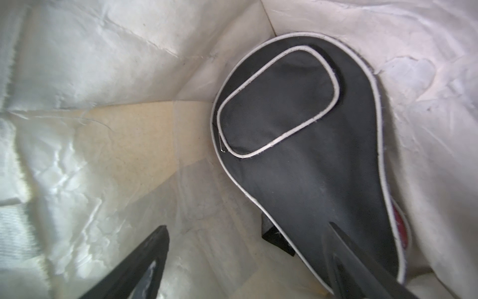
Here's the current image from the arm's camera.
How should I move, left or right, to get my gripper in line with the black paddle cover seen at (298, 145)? Right
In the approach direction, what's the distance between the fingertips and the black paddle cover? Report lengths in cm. ~10.9 centimeters
